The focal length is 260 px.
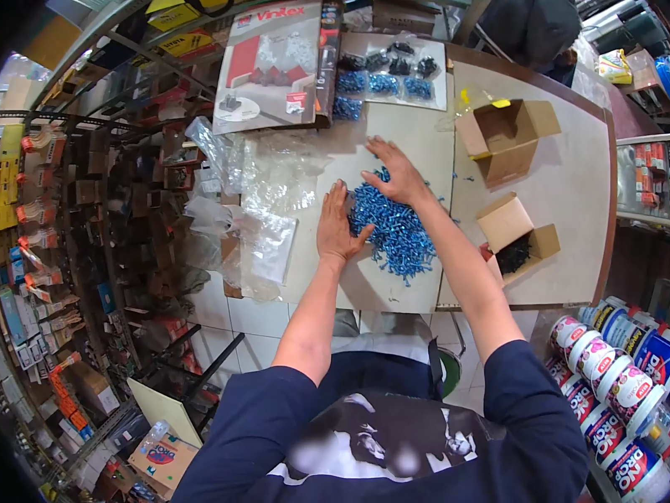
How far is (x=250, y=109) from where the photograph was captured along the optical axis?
41.2 cm

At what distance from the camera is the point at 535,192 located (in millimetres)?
471

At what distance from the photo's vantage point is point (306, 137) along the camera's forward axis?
50.4 cm

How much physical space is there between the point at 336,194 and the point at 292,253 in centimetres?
16.8

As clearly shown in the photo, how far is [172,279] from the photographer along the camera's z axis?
4.749 ft

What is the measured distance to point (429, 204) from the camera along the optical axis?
43.9cm

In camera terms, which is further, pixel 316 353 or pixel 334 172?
pixel 334 172

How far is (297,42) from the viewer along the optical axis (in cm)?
38.1

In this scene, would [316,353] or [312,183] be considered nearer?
[316,353]

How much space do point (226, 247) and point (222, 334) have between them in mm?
1266

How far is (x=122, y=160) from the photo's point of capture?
111.6cm

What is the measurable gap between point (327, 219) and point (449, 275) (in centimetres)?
26.1

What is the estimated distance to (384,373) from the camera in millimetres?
493

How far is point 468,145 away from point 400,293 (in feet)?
1.141

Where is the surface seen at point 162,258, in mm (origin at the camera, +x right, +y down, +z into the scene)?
(-1131, 43, 1406)

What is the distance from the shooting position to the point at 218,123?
424mm

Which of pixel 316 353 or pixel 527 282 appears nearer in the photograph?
pixel 316 353

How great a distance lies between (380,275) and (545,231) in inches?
15.31

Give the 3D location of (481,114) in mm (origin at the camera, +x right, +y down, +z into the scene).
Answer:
(345, -332, 482)

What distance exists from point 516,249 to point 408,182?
277mm

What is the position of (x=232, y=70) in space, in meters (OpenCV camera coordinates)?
(-0.234, -0.393, 0.430)
